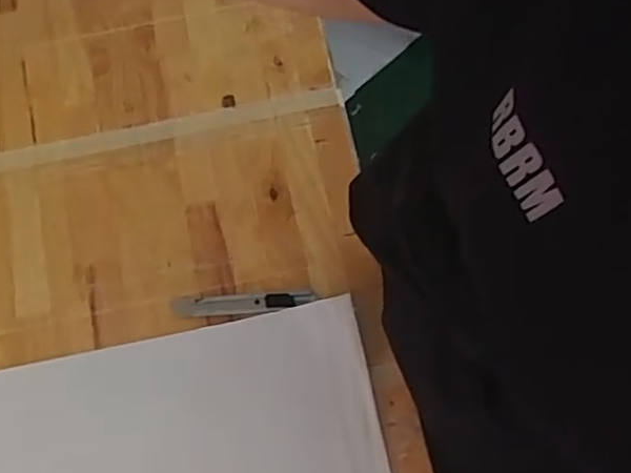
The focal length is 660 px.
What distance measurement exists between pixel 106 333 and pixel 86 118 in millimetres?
252

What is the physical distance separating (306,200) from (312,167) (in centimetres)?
3.8

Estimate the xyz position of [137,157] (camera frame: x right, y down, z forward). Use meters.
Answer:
(-0.202, -0.090, 0.746)

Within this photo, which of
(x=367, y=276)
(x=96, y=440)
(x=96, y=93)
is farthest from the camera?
(x=96, y=93)

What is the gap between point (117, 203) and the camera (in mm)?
729

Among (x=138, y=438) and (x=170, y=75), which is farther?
(x=170, y=75)

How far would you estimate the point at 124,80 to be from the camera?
2.536ft

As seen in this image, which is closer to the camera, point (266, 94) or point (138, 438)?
point (138, 438)

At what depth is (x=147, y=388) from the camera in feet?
2.16

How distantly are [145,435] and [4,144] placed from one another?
371 mm

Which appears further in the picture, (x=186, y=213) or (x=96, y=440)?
(x=186, y=213)

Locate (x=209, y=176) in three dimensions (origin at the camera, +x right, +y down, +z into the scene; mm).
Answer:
(-119, -68, 741)

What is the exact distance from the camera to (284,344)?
2.238 ft

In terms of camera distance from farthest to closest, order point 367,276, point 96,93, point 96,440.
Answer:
1. point 96,93
2. point 367,276
3. point 96,440

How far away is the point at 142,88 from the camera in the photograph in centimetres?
76.9

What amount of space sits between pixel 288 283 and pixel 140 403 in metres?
0.19

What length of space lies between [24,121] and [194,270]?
27.2cm

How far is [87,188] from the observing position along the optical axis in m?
0.73

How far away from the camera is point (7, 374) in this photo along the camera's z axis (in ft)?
2.20

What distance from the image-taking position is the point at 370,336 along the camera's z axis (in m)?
0.68

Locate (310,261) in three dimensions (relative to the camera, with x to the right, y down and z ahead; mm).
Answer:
(-5, 27, 711)

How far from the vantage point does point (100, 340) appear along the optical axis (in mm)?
686

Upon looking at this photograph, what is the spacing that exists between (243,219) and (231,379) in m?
0.18
